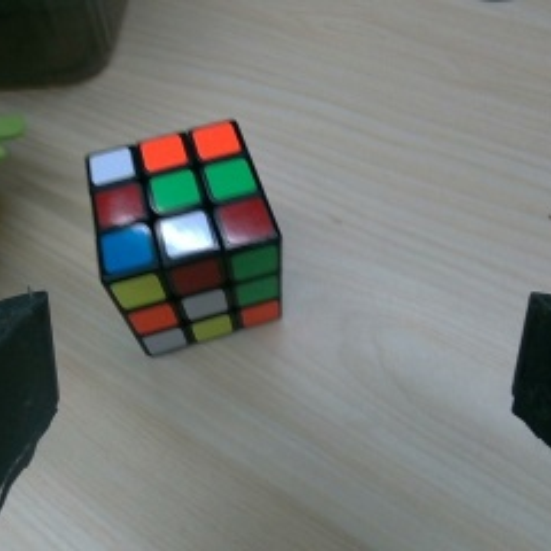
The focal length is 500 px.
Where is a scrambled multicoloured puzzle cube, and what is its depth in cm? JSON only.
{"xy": [184, 235], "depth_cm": 15.2}
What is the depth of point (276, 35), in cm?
29.7
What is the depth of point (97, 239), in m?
0.155
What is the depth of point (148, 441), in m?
0.180
